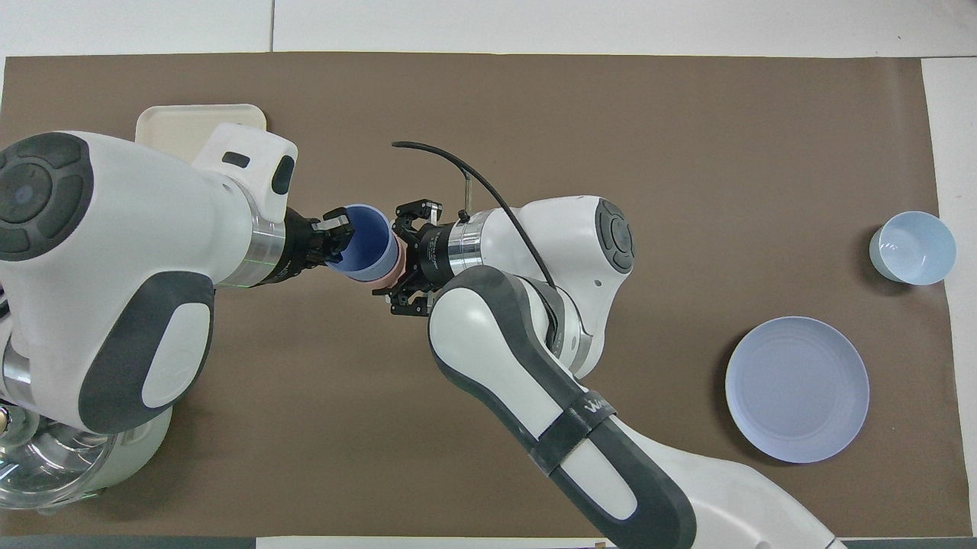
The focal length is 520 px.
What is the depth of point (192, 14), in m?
0.915
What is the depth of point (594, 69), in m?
0.898
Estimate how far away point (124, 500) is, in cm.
81.1
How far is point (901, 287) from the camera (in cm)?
84.7
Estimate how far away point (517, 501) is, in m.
0.816
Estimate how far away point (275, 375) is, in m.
0.839
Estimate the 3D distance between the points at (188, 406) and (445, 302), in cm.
63.8
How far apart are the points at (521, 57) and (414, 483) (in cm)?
72.6
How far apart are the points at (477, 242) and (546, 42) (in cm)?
55.2
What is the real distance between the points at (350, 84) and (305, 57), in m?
0.091
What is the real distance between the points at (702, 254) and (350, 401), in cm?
62.1
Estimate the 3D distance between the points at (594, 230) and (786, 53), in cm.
71.5
